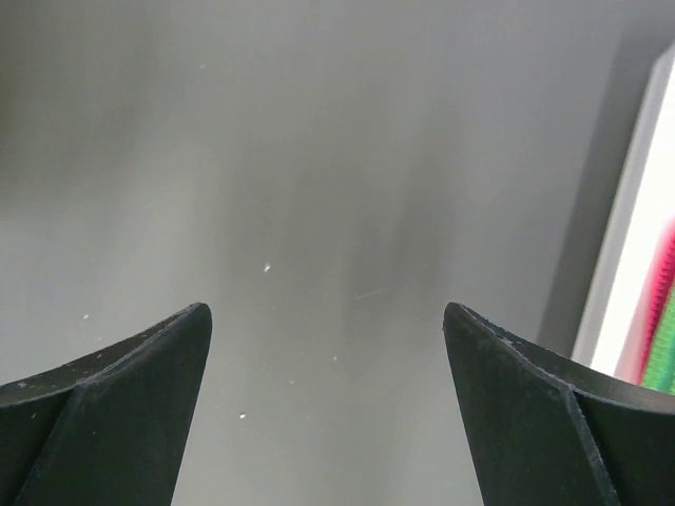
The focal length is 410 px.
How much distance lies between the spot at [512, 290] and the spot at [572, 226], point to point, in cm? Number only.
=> 5.2
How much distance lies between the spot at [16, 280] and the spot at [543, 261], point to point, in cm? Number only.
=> 39.7
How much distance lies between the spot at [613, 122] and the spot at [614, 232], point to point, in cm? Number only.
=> 7.0
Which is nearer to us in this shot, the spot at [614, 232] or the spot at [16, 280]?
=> spot at [614, 232]
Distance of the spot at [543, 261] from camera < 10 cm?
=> no
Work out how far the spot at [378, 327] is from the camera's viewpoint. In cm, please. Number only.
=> 26.9
